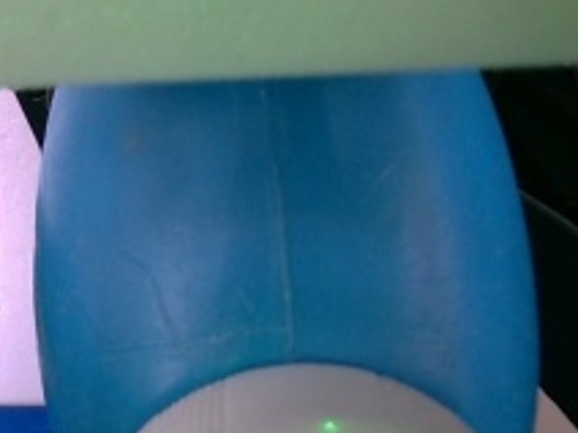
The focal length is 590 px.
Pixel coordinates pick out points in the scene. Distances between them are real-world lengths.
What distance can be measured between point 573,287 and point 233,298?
0.172 ft

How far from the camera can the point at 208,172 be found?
0.059 metres

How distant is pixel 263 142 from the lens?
6.0 cm

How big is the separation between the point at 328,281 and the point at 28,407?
0.272 m

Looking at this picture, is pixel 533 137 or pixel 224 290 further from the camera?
pixel 533 137

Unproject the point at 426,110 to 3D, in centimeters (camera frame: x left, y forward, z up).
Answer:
(-1.4, 6.4, 1.1)

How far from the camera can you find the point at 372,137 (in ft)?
0.204

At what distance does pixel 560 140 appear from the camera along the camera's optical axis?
0.368m

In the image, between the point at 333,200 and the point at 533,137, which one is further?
the point at 533,137

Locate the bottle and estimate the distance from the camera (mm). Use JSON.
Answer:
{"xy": [271, 268], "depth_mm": 59}

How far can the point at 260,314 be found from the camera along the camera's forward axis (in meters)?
0.059

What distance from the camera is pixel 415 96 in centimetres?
6.4

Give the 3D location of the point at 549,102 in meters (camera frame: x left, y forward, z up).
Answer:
(-0.145, 0.366, 0.066)

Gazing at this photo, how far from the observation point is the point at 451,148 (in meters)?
0.066

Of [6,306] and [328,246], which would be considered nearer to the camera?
[328,246]

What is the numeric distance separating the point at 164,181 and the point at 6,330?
24.9cm

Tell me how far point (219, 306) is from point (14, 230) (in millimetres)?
227

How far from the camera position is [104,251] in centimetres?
5.9
